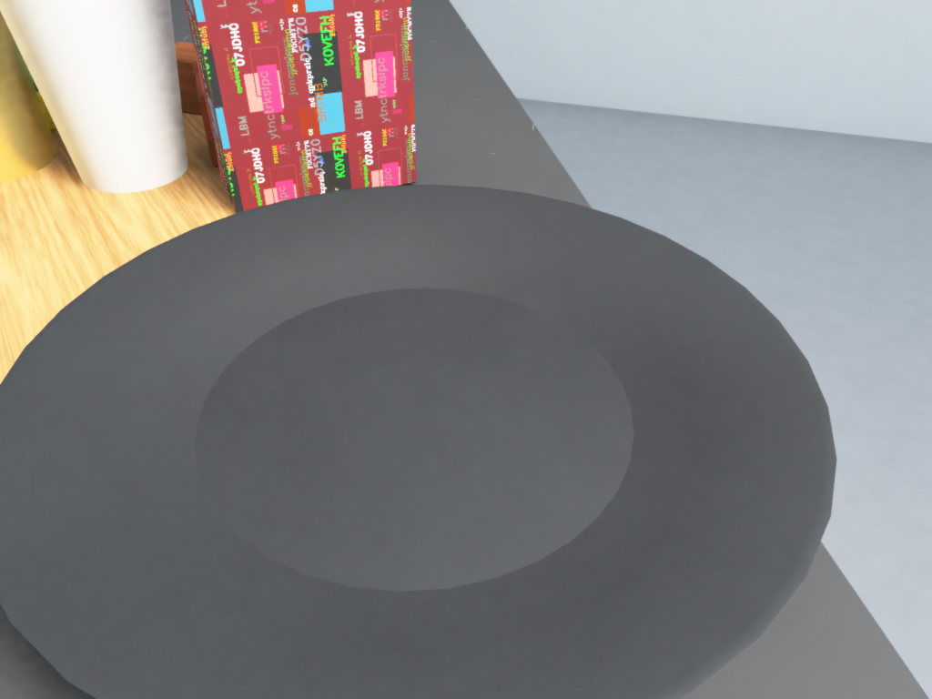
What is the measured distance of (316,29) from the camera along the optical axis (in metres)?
0.32

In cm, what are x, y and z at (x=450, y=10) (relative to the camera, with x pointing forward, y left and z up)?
(68.1, 1.5, 31.9)

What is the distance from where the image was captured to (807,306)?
6.254ft

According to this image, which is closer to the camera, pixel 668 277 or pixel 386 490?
pixel 386 490

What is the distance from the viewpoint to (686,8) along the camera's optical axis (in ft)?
9.10

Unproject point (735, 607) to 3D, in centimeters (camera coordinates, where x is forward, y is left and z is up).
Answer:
(15.8, -5.9, -5.6)

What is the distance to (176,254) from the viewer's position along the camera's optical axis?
0.28m

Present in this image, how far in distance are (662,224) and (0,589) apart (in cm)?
226.2

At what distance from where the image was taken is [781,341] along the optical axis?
0.23 m

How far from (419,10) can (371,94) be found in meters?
0.39

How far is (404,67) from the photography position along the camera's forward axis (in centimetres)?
34.1

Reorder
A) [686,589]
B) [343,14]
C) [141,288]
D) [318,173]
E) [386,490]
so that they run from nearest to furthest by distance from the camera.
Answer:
[686,589], [386,490], [141,288], [343,14], [318,173]

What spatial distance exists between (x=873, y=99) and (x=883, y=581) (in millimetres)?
2216

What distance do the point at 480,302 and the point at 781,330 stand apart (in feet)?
0.36

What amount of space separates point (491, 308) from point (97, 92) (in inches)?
8.28

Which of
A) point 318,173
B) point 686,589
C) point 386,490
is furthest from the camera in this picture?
point 318,173

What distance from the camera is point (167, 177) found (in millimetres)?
373

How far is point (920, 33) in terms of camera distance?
2609mm

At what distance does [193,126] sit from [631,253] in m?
0.29

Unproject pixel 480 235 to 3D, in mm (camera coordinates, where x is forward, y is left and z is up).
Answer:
(305, -6, 48)

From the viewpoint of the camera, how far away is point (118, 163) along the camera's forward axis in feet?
1.16

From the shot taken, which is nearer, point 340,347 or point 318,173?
point 340,347

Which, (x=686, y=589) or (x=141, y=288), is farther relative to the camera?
(x=141, y=288)
